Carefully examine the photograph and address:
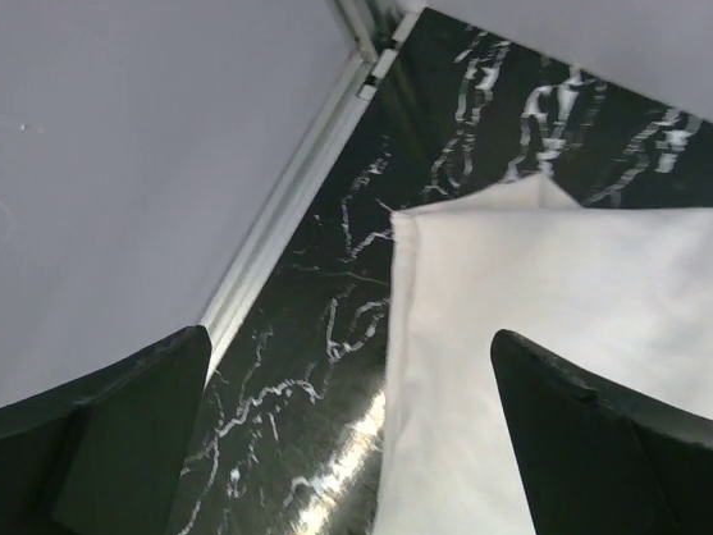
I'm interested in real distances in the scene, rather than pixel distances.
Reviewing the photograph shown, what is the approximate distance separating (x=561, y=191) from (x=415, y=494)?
0.197 metres

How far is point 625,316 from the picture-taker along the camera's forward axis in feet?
0.866

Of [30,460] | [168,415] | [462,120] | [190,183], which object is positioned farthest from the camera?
[462,120]

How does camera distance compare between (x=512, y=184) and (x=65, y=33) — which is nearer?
(x=65, y=33)

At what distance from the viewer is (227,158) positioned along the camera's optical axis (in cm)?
30.9

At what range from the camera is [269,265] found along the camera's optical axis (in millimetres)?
349

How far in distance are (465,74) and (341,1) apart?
0.091 m

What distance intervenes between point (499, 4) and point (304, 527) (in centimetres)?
34.2

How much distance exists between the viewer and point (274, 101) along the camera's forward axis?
1.046ft

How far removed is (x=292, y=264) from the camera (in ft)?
1.126

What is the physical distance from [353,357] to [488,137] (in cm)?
16.3

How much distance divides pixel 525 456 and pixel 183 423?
88mm

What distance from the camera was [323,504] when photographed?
0.314 m

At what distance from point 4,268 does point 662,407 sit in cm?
25.7

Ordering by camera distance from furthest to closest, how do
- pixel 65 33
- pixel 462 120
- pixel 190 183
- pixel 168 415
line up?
pixel 462 120, pixel 190 183, pixel 65 33, pixel 168 415

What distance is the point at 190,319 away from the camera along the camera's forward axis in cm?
35.8

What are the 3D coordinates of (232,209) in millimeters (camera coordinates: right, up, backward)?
(-84, 39, -338)

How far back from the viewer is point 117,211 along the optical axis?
0.858 feet

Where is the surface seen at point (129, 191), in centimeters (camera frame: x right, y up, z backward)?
(-11.9, 4.0, -26.2)

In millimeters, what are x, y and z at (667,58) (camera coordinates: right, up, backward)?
(158, 106, -253)

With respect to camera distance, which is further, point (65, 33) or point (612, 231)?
point (612, 231)

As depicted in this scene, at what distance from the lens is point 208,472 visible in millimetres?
341

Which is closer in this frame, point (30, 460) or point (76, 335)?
point (30, 460)
